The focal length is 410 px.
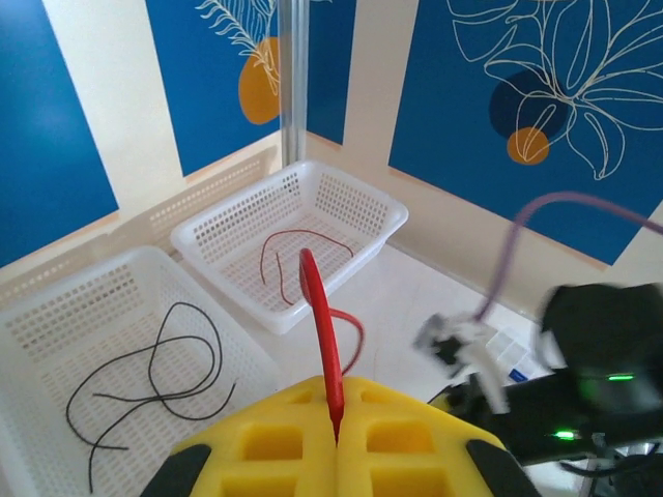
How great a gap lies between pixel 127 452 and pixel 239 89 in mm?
597

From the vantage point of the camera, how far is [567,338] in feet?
0.783

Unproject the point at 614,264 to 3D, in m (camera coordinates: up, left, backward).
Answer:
(-0.026, -0.440, -0.628)

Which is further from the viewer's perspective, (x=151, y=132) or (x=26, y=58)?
(x=151, y=132)

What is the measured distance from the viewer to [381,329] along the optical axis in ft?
2.186

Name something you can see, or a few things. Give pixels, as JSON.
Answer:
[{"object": "red cable", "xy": [321, 321]}, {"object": "black cable", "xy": [155, 373]}]

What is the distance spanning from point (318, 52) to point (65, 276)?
0.573m

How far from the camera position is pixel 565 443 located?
10.77 inches

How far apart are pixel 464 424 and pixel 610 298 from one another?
220 millimetres

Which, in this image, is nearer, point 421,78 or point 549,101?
point 549,101

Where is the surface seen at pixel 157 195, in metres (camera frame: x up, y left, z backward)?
(0.091, 0.300, -0.699)

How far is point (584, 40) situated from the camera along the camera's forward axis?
20.08 inches

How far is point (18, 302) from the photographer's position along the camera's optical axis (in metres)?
0.532

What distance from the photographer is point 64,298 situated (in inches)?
22.26

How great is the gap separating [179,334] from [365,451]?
0.618m

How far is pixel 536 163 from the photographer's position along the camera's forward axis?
62.4 cm

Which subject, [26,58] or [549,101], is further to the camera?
[549,101]

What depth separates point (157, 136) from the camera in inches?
25.44
